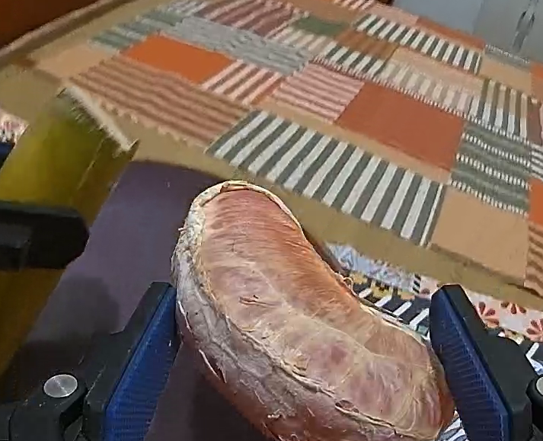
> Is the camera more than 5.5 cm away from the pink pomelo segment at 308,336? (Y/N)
Y
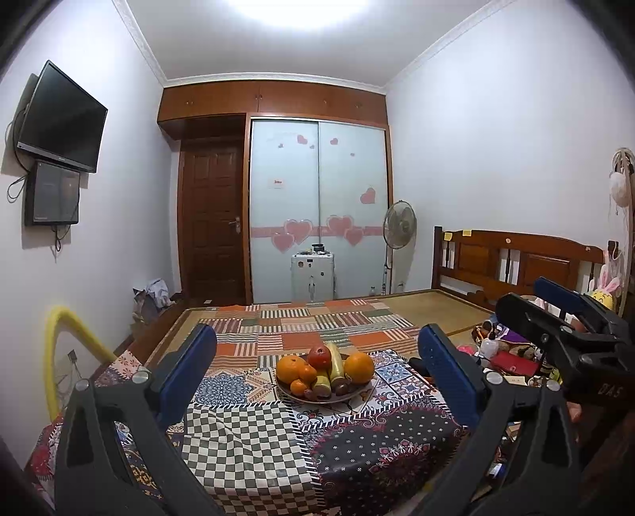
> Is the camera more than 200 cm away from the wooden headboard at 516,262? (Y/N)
N
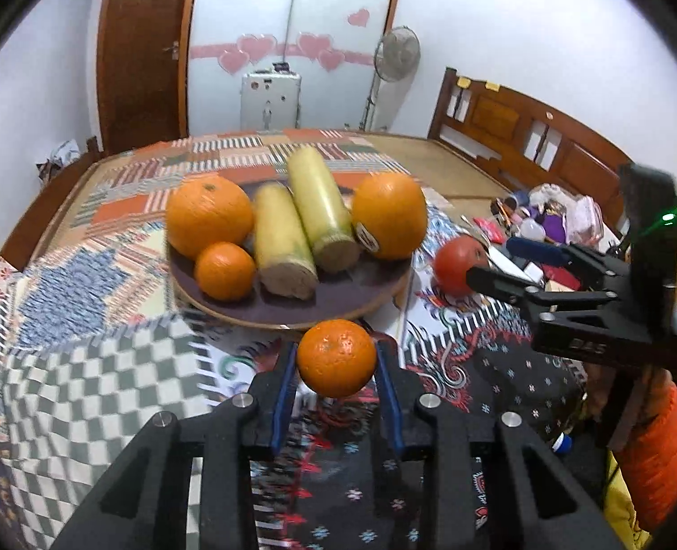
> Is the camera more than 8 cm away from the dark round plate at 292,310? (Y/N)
Y
